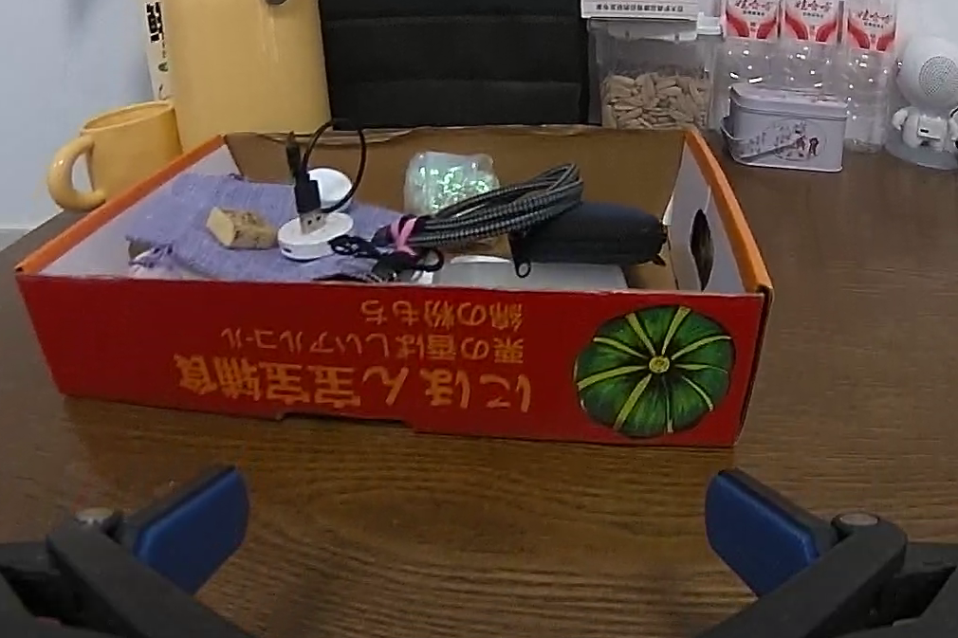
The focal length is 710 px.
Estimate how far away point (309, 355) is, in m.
0.273
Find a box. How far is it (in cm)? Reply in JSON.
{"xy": [654, 360], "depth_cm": 25.1}
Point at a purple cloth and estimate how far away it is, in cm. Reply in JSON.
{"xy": [169, 224], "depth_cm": 32.8}
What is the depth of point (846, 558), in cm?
7.5
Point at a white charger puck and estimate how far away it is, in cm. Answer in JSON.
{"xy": [300, 245], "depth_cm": 34.3}
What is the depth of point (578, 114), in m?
0.628
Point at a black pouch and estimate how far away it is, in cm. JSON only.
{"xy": [627, 236], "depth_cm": 30.8}
